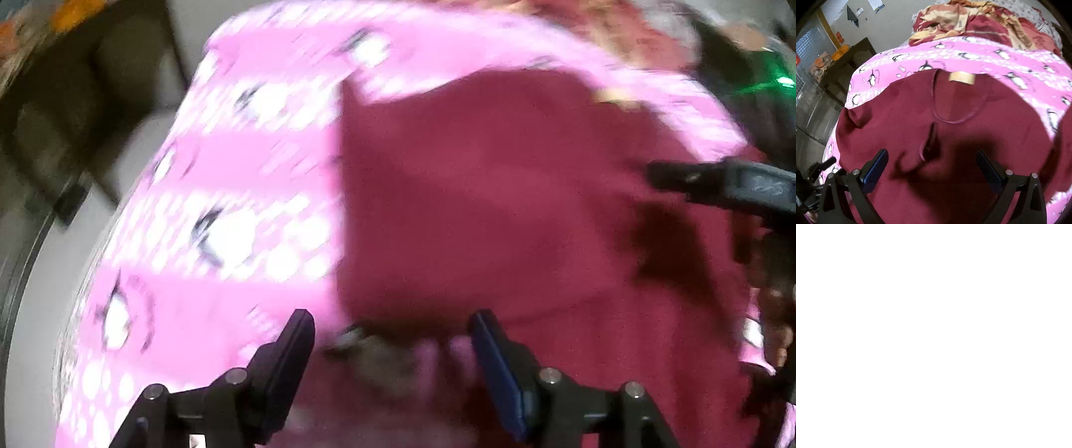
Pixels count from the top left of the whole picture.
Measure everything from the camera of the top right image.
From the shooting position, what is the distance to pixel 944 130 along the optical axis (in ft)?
0.53

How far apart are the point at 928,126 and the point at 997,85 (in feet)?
0.44

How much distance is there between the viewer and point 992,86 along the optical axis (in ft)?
0.48

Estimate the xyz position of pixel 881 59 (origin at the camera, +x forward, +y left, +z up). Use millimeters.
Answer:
(288, 172, 199)

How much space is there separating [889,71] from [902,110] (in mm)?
130

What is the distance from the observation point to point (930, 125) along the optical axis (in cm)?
17.0

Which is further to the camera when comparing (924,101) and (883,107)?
(883,107)

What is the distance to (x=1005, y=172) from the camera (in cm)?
6.3

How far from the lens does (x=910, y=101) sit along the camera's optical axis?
212mm

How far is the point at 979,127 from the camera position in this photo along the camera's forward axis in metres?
0.15

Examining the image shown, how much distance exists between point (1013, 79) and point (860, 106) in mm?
383

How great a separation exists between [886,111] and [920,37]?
33.5 centimetres

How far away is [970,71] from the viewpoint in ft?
0.57

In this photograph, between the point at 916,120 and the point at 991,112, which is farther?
the point at 916,120

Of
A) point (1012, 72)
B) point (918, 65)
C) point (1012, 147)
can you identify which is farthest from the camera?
point (918, 65)

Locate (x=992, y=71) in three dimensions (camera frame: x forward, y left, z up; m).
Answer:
(0.163, -0.114, 0.089)

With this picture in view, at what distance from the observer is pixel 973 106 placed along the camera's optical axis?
0.16 meters
